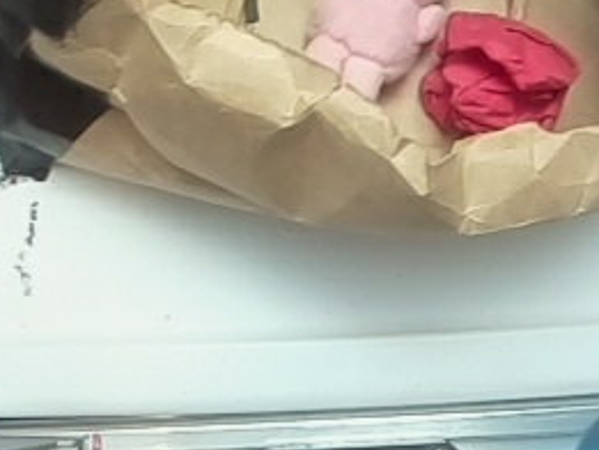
### How far into the scene is the surface at column 586, row 308, counting from the camera? In millimetres, please. Roughly is fine.
280 mm

### I'm wondering how far the surface at column 235, row 292 is from the surface at column 485, row 363. In millimetres, please. Roughly is fine.
94 mm

### Give me the depth of the surface at column 421, row 79. In millimetres, please. Roughly is fine.
281 mm

### From this vantage point, how far off is the surface at column 529, row 313? In millimetres, please. Roughly is fine.
279 mm

### How much distance lies between the surface at column 586, row 308 and the surface at column 480, row 421, point to point? In millimetres, please. Roughly is fine.
56 mm

### How far apart are the surface at column 125, row 357 and the surface at column 529, row 313 in real space, point to point? In millimetres, please. Roughly is fine.
148 mm

